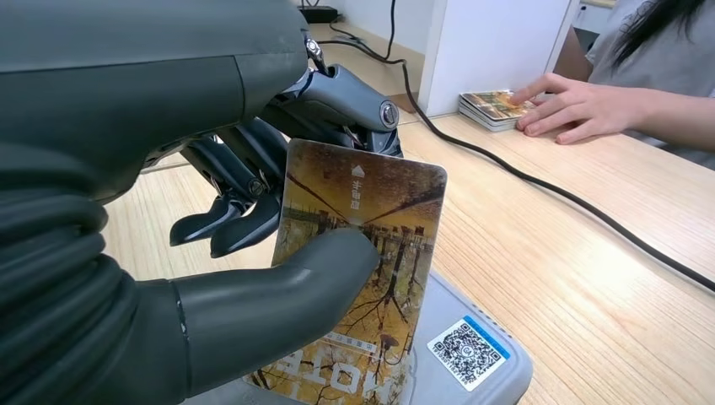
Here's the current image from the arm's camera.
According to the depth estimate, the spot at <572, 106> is 32.8 centimeters from the camera.
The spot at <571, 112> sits 32.7 centimeters from the camera.
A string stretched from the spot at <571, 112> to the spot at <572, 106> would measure 0.7 centimeters.
